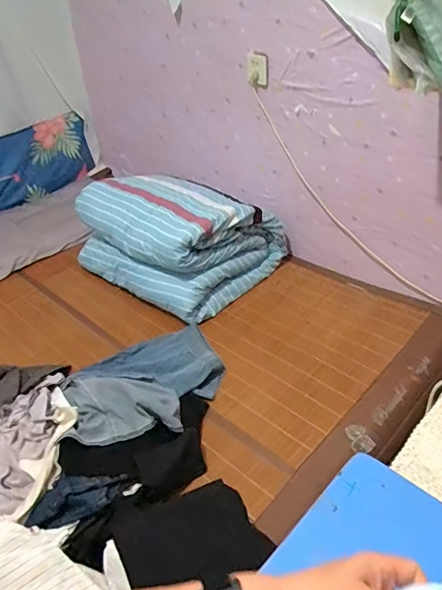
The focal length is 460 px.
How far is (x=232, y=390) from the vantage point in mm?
1291

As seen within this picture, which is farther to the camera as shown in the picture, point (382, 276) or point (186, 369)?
point (382, 276)

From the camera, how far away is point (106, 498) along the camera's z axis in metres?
0.924

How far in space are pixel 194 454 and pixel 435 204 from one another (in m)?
1.002

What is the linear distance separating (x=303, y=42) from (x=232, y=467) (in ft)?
4.027

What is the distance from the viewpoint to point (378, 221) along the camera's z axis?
1543 millimetres

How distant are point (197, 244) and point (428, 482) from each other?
3.239ft

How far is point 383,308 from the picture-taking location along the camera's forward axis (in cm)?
156.6

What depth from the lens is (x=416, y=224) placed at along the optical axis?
144.6 centimetres

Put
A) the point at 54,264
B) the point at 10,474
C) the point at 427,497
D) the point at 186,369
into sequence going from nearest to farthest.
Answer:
the point at 427,497, the point at 10,474, the point at 186,369, the point at 54,264

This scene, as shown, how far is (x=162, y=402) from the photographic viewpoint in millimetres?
1172

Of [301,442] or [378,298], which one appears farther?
[378,298]

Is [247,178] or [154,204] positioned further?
[247,178]

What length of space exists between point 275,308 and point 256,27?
0.919m

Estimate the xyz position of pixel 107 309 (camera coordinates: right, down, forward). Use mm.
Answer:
(-424, 52, 1704)

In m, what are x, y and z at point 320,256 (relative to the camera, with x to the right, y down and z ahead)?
(0.387, -0.151, 1.770)

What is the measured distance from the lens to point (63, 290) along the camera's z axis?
1900 mm

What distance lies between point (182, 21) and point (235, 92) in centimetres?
31.5

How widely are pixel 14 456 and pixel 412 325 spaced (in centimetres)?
120.8

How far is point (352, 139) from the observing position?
1.442 meters

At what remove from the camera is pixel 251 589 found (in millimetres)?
324

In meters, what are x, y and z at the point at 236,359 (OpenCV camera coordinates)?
(0.048, 0.197, 1.394)

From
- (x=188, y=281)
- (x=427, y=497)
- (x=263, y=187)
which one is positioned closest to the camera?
(x=427, y=497)
